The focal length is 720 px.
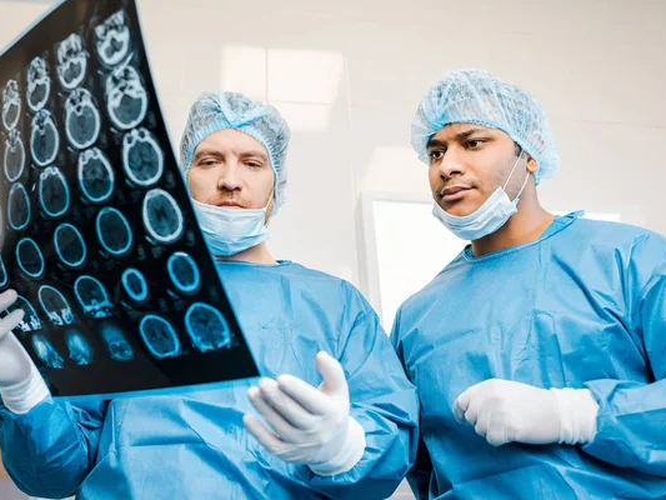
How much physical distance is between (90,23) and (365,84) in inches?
65.3

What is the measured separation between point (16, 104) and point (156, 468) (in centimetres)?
65

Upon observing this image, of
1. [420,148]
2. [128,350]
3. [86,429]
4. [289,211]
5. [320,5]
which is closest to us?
[128,350]

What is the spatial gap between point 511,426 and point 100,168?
79 cm

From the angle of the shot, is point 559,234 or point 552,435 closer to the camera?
point 552,435

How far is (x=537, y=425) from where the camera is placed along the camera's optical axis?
4.08ft

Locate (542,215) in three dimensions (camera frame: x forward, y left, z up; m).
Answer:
(1.68, -0.49, 0.08)

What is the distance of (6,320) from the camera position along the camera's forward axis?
118cm

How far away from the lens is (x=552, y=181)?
248 cm

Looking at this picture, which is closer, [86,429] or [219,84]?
[86,429]

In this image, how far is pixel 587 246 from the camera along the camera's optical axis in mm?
1509

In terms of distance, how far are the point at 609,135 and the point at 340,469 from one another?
6.28ft

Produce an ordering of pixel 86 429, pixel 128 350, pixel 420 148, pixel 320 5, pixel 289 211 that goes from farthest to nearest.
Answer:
pixel 320 5
pixel 289 211
pixel 420 148
pixel 86 429
pixel 128 350

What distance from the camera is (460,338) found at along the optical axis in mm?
1489

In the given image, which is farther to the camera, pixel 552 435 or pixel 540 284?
pixel 540 284

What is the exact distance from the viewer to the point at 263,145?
67.2 inches

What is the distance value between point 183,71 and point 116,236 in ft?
5.07

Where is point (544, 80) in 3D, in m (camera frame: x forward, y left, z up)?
(2.71, -0.79, 0.63)

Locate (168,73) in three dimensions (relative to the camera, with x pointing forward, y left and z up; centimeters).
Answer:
(243, 56, 60)

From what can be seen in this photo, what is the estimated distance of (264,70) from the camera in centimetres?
251

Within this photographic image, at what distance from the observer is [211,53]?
2.51 meters

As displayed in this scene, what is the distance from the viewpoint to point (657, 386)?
1255 millimetres

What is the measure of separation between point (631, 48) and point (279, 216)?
5.39 ft
